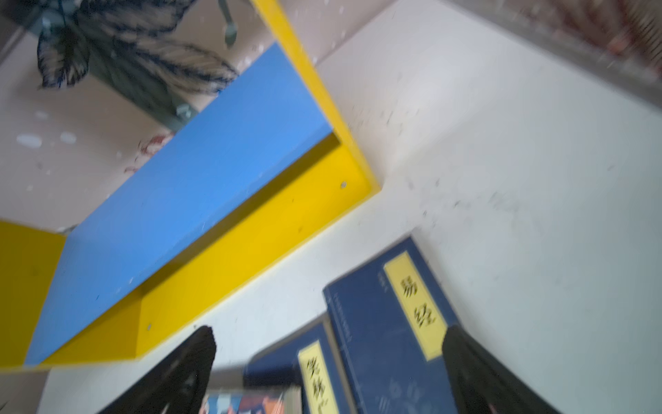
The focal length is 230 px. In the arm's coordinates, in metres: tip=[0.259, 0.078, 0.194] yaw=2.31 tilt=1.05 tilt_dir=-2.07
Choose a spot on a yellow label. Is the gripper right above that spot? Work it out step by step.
Yellow label: at (426, 321)
Where the gripper would land: (414, 335)
Gap right in the image ≈ 0.013 m
Gap up in the image ≈ 0.011 m
Image right, in the arm's axes = (cos(yaw), sin(yaw)) = (cos(2.31), sin(2.31)) = (-0.674, 0.739)
Image up, in the arm's axes = (-sin(yaw), cos(yaw)) = (-0.739, -0.674)
Move = gap right * image right + gap up * image up = 0.013 * (-0.674, 0.739) + 0.011 * (-0.739, -0.674) = (-0.017, 0.002) m
New position = tip + move = (0.259, 0.078) + (-0.017, 0.002) = (0.242, 0.080) m
Length of the move = sqrt((-0.017)^2 + 0.002^2) = 0.017 m
Lined up (within 0.02 m)? 0.017 < 0.02, so yes
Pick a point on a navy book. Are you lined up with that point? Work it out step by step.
Navy book: at (391, 314)
Where the gripper would land: (414, 335)
Gap right in the image ≈ -0.020 m
Gap up in the image ≈ 0.018 m
Image right, in the arm's axes = (cos(yaw), sin(yaw)) = (cos(2.31), sin(2.31)) = (-0.674, 0.739)
Image up, in the arm's axes = (-sin(yaw), cos(yaw)) = (-0.739, -0.674)
Move = gap right * image right + gap up * image up = -0.020 * (-0.674, 0.739) + 0.018 * (-0.739, -0.674) = (0.000, -0.027) m
New position = tip + move = (0.259, 0.078) + (0.000, -0.027) = (0.259, 0.051) m
Length of the move = sqrt(0.000^2 + (-0.027)^2) = 0.027 m
Lined up (within 0.02 m)? 0.027 >= 0.02, so no
